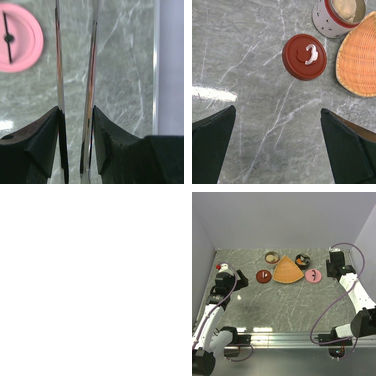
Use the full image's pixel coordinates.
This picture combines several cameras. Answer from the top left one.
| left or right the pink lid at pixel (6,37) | Left |
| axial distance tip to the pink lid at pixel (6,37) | 0.17 meters |
